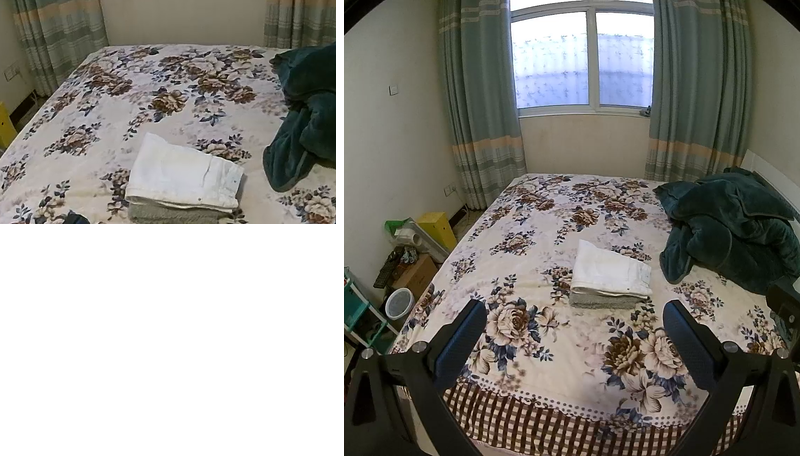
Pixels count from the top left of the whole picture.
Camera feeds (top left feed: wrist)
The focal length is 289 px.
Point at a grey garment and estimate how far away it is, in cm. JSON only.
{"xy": [173, 217], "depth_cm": 75.0}
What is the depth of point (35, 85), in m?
2.125
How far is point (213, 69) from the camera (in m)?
1.416
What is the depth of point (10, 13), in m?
1.723
